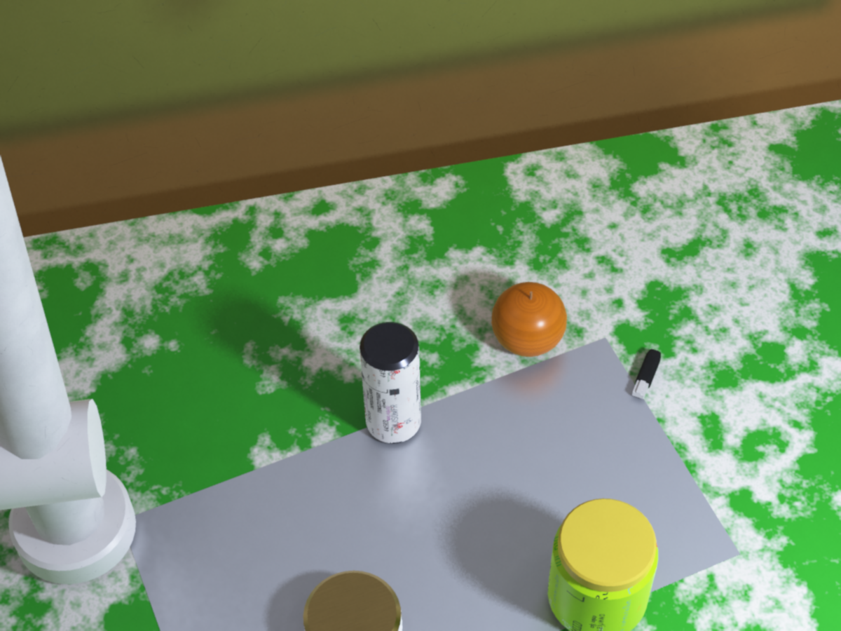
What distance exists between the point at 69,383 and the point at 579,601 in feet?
1.83

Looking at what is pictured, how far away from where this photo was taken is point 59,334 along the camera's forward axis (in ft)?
4.95

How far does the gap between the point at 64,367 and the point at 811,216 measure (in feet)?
2.60

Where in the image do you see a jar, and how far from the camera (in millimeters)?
(602,566), 1230 millimeters

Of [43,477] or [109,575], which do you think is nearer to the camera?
[43,477]

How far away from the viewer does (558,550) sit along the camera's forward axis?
124.7 cm

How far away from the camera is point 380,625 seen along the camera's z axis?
1.28 meters

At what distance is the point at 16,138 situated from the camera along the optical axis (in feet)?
5.19

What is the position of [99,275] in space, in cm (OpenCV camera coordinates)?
(-33.3, -4.1, 155.1)

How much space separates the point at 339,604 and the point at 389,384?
7.81 inches

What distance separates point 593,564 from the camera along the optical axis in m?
1.23

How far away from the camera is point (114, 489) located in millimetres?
1363

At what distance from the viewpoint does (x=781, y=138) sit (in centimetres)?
164.8

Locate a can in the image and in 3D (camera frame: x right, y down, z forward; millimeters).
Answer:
(391,381), at (-26, 59, 1335)

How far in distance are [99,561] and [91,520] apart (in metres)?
0.04

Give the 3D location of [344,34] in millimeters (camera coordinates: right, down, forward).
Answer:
(-79, -293, 1561)

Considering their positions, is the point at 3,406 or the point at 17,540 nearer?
the point at 3,406

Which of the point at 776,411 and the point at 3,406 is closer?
the point at 3,406

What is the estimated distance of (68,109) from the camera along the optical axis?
61.60 inches
